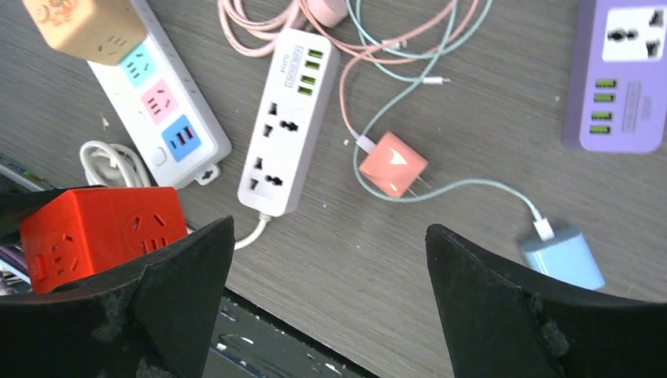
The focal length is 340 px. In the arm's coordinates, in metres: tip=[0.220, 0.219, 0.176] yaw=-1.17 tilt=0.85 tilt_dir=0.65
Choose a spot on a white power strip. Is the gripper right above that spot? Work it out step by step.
White power strip: pixel (307, 57)
Going straight down, the gripper lands at: (381, 198)
Error right in the picture ≈ -0.058 m
Error up in the picture ≈ 0.119 m
Picture right, in the arm's axes = (cos(yaw), sin(yaw)) = (cos(-1.17), sin(-1.17)) = (0.390, -0.921)
Picture up, in the arm's axes = (-sin(yaw), cos(yaw)) = (0.921, 0.390)
Move = error right · picture right + error up · picture up = -0.058 · (0.390, -0.921) + 0.119 · (0.921, 0.390) = (0.087, 0.100) m
New position = tip + move = (0.220, 0.219) + (0.087, 0.100) = (0.307, 0.319) m
Length of the move = √(0.087² + 0.100²) = 0.133 m
Lined up (within 0.02 m)? 0.133 ≥ 0.02, so no
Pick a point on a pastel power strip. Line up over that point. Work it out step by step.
Pastel power strip: pixel (179, 138)
Going straight down, the gripper lands at: (381, 198)
Error right in the picture ≈ -0.189 m
Error up in the picture ≈ 0.055 m
Picture right, in the arm's axes = (cos(yaw), sin(yaw)) = (cos(-1.17), sin(-1.17)) = (0.390, -0.921)
Picture up, in the arm's axes = (-sin(yaw), cos(yaw)) = (0.921, 0.390)
Move = error right · picture right + error up · picture up = -0.189 · (0.390, -0.921) + 0.055 · (0.921, 0.390) = (-0.023, 0.196) m
New position = tip + move = (0.220, 0.219) + (-0.023, 0.196) = (0.197, 0.415) m
Length of the move = √((-0.023)² + 0.196²) = 0.197 m
Lined up before the move (within 0.02 m)? 0.197 ≥ 0.02, so no
